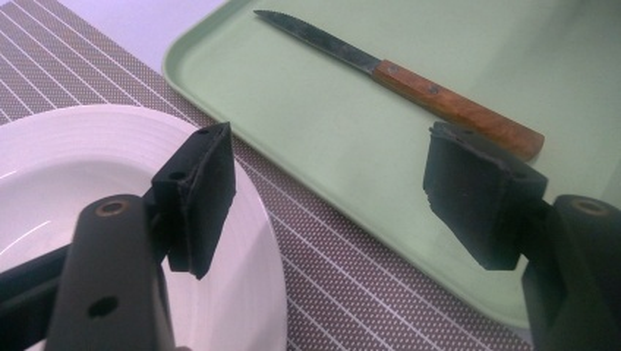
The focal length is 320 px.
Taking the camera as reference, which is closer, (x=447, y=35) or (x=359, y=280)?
(x=359, y=280)

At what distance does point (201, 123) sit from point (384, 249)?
13.3cm

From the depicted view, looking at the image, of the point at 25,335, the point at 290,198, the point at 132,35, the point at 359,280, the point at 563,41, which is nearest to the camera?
the point at 25,335

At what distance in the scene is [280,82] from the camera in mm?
204

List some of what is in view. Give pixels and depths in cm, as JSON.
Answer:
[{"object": "plate", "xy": [88, 168], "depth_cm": 16.0}, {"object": "knife", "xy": [410, 76], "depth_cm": 18.5}, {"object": "tray", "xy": [328, 130], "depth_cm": 18.4}]

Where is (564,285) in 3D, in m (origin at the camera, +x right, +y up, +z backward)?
(0.049, -0.021, -0.060)

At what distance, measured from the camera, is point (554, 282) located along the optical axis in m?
0.064

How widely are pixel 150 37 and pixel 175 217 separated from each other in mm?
221

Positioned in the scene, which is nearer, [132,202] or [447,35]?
[132,202]

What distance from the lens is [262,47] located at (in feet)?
0.722

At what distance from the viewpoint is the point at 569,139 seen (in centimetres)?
16.9

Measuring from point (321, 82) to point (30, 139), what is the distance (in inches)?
6.32

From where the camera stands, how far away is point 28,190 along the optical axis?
15.9 centimetres

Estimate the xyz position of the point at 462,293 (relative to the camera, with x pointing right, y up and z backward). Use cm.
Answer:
(6.2, -4.8, -13.0)

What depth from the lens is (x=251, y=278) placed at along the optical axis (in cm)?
12.1

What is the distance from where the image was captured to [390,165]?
0.560ft

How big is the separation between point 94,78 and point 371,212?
0.215 m

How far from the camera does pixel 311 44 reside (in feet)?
0.702
